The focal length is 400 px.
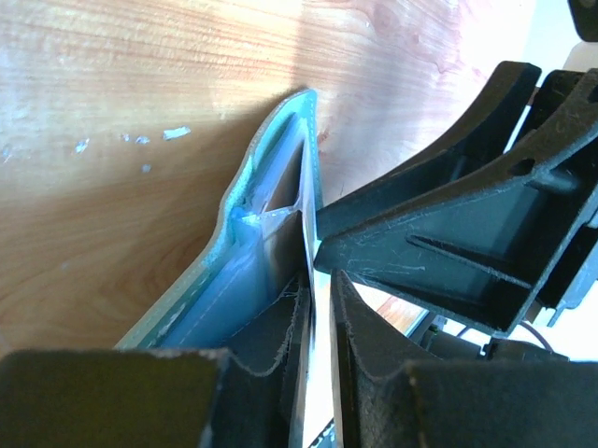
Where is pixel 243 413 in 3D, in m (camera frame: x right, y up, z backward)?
(-0.006, -0.019, -0.041)

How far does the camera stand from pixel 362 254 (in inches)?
5.94

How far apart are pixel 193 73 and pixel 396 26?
139mm

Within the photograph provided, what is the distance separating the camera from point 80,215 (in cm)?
9.9

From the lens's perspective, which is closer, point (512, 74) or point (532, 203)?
point (532, 203)

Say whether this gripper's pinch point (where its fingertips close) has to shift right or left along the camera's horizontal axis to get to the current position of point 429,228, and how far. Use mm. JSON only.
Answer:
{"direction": "right", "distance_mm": 40}

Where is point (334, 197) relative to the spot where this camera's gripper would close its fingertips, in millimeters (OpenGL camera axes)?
(10, 32, -53)

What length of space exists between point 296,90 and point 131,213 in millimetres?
79

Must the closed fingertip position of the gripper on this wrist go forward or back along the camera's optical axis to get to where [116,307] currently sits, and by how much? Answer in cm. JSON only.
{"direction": "back", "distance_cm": 3.4}

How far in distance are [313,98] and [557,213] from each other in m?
0.101

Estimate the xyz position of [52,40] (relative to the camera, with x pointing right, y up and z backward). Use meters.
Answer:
(-0.050, 0.037, -0.085)

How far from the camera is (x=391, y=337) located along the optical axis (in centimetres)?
8.3

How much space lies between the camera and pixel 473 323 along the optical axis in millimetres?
151

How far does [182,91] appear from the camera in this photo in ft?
0.372

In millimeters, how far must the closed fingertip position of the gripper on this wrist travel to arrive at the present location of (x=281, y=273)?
18

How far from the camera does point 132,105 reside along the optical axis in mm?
102

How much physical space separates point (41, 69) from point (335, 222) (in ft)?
0.407

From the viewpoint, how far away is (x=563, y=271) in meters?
0.149

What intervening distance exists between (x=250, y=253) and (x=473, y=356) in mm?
380

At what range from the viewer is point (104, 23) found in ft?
0.301

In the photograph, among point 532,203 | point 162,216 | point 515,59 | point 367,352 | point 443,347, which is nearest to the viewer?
point 367,352

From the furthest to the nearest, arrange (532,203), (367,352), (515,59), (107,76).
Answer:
(515,59) → (532,203) → (107,76) → (367,352)

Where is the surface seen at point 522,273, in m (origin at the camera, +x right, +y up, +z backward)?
(0.084, -0.019, -0.146)

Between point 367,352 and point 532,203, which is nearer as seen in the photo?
point 367,352

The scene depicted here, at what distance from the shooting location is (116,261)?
11.1 centimetres

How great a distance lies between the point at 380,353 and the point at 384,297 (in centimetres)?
25.5

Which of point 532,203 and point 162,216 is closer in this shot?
point 162,216
